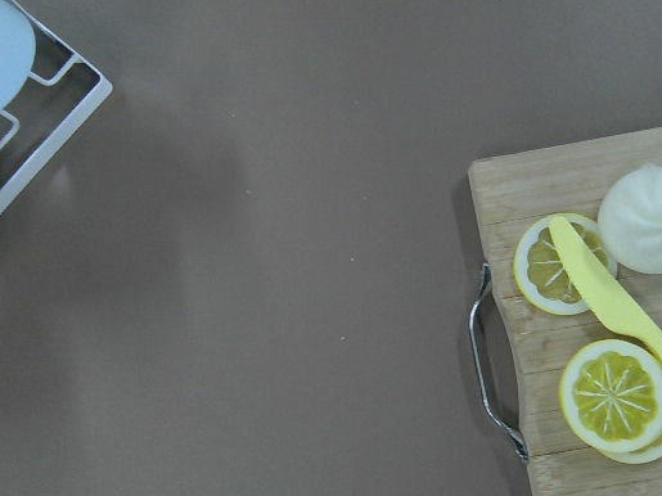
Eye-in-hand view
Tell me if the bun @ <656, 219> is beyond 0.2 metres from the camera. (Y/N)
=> Y
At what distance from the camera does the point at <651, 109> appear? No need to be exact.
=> 0.37 metres
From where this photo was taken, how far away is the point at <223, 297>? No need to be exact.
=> 0.37 metres
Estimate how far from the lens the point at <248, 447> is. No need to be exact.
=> 0.35 metres
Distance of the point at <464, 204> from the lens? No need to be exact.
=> 0.37 metres
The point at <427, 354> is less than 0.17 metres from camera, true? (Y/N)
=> N
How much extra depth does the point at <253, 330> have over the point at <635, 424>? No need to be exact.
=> 0.06 metres
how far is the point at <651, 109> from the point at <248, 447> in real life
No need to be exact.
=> 0.32 metres
